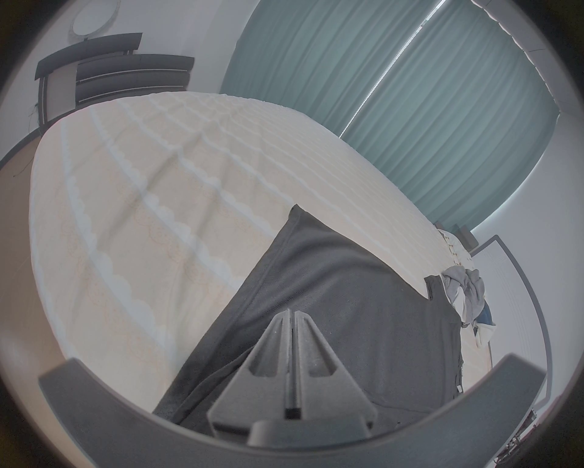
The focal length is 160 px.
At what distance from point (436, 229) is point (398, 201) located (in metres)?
0.727

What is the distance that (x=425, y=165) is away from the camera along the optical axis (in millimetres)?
1109

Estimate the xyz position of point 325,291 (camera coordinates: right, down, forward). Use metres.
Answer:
(0.038, 0.065, 0.171)

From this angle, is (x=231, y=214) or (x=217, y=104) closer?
(x=231, y=214)

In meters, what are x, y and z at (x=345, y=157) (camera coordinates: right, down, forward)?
(0.246, -0.348, 0.650)

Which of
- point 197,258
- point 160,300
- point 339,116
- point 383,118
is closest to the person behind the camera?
point 160,300

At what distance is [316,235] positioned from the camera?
0.706 ft

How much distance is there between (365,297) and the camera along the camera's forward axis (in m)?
0.195

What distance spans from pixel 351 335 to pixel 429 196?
175.0 centimetres

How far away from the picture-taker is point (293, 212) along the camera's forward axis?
0.223 metres

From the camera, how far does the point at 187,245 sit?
0.132m

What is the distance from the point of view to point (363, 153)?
1.315 meters

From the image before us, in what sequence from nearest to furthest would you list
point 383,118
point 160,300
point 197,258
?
point 160,300 < point 197,258 < point 383,118

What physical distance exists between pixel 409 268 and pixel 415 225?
0.432 meters

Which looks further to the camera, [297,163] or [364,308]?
[297,163]

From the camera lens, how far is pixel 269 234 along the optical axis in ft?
0.619

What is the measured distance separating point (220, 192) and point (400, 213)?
64.8 cm

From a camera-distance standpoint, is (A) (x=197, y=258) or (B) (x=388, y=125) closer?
(A) (x=197, y=258)

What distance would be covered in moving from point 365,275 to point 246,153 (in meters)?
0.296

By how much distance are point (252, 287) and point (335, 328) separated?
0.099 metres

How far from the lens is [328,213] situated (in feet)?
0.916

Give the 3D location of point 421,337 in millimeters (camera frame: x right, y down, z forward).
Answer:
(234, 187, 201)

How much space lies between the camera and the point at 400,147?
114.3 cm
